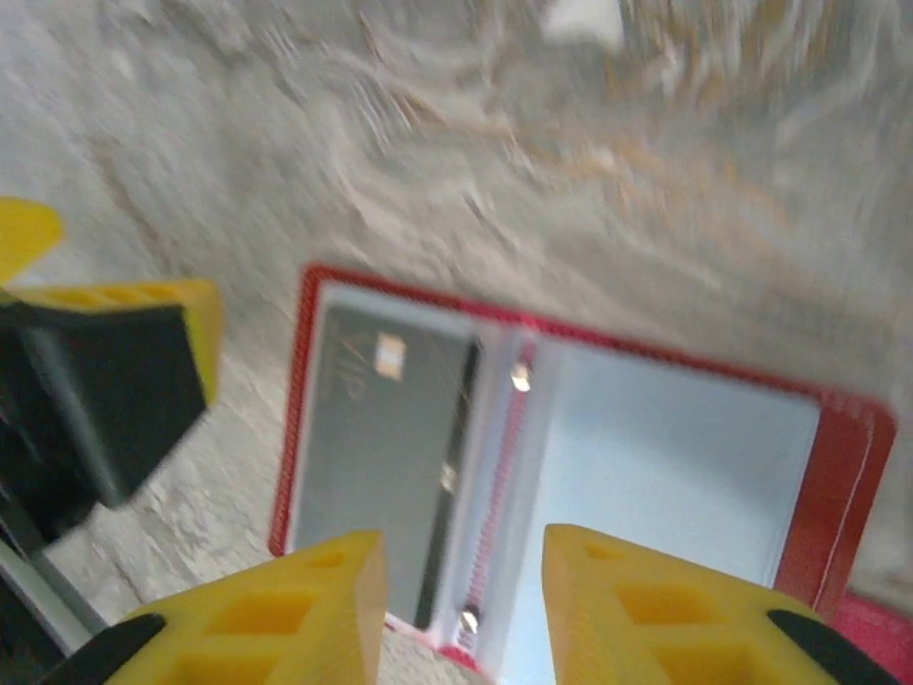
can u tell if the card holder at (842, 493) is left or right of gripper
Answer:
right
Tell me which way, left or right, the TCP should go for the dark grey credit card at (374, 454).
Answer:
left
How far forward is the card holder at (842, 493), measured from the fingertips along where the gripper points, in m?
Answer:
about 0.021 m
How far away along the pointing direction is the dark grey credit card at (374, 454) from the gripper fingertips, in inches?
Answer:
about 2.9 in
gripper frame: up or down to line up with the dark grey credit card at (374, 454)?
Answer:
down
